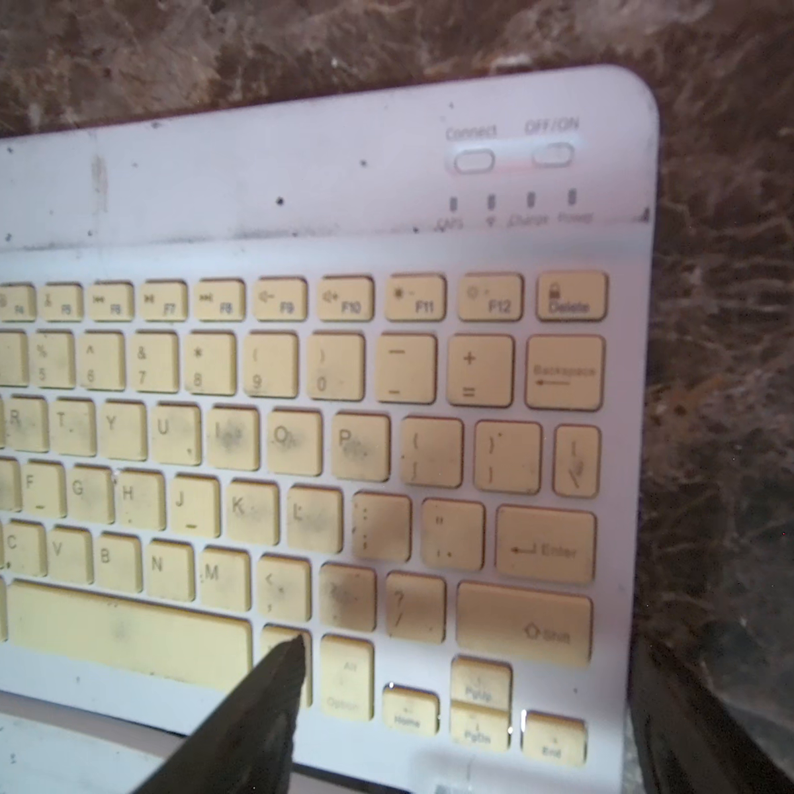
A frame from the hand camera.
sensor-to-yellow keyboard located at (247, 206) distance: 11 cm
end effector lateral offset to the yellow keyboard located at (247, 206): Left by 5 cm
